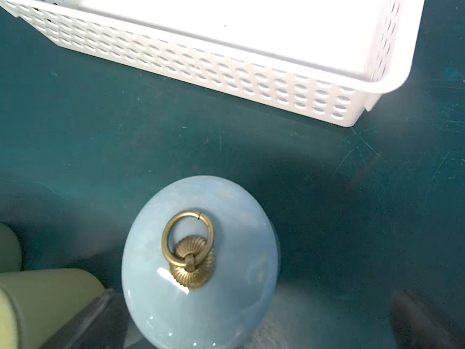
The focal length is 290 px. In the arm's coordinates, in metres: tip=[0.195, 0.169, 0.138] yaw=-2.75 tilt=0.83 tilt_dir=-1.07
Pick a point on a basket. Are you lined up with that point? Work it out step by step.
Basket: at (283, 24)
Where the gripper would land if it went straight down: (267, 298)
Offset right in the picture ~ 0.013 m
Offset up in the picture ~ 0.224 m
Picture right, in the arm's axes = (cos(yaw), sin(yaw)) = (cos(-2.75), sin(-2.75)) = (-0.924, -0.382)
Picture up, in the arm's axes = (-sin(yaw), cos(yaw)) = (0.382, -0.924)
Move = offset right * picture right + offset up * picture up = 0.013 * (-0.924, -0.382) + 0.224 * (0.382, -0.924) = (0.074, -0.212) m
Goal = tip + move = (0.195, 0.169) + (0.074, -0.212) = (0.269, -0.043) m
Length of the move = sqrt(0.074**2 + (-0.212)**2) = 0.225 m
Lined up (within 0.02 m)? 0.225 >= 0.02, so no
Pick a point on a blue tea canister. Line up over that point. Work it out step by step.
Blue tea canister: at (200, 260)
Where the gripper would land if it went straight down: (267, 298)
Offset right in the picture ~ -0.029 m
Offset up in the picture ~ 0.016 m
Picture right, in the arm's axes = (cos(yaw), sin(yaw)) = (cos(-2.75), sin(-2.75)) = (-0.924, -0.382)
Picture up, in the arm's axes = (-sin(yaw), cos(yaw)) = (0.382, -0.924)
Move = offset right * picture right + offset up * picture up = -0.029 * (-0.924, -0.382) + 0.016 * (0.382, -0.924) = (0.033, -0.004) m
Goal = tip + move = (0.195, 0.169) + (0.033, -0.004) = (0.228, 0.165) m
Length of the move = sqrt(0.033**2 + (-0.004)**2) = 0.033 m
Lined up already (within 0.02 m)? 0.033 >= 0.02, so no
